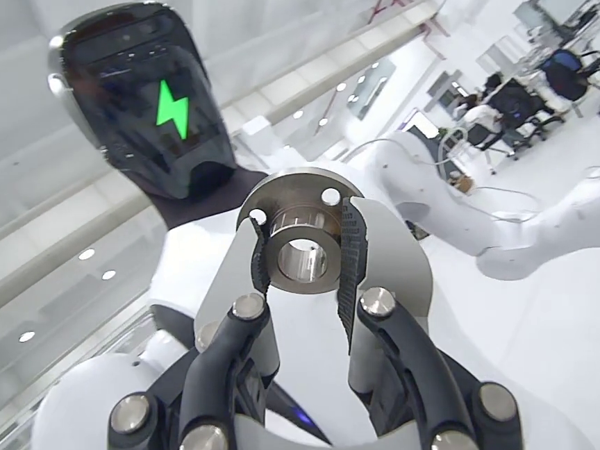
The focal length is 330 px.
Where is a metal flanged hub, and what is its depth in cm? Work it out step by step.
Position in the image: (300, 201)
Opposite edges: (278, 288), (311, 167)
Size in the image = sqrt((311 - 278)^2 + (288 - 167)^2) = 125 px
Physical size ≈ 5.1 cm
Distance = focal length * physical size / size in the image = 330 * 5.1 / 125 = 13.5 cm
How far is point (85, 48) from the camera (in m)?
0.320
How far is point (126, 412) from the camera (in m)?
0.069
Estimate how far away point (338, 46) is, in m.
5.275
